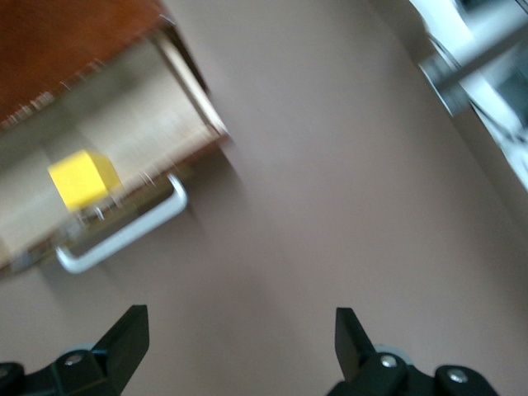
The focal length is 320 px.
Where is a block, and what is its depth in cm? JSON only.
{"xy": [81, 176], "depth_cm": 33.6}
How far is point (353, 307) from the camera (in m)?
0.528
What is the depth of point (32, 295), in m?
0.530
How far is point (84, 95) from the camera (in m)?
0.404
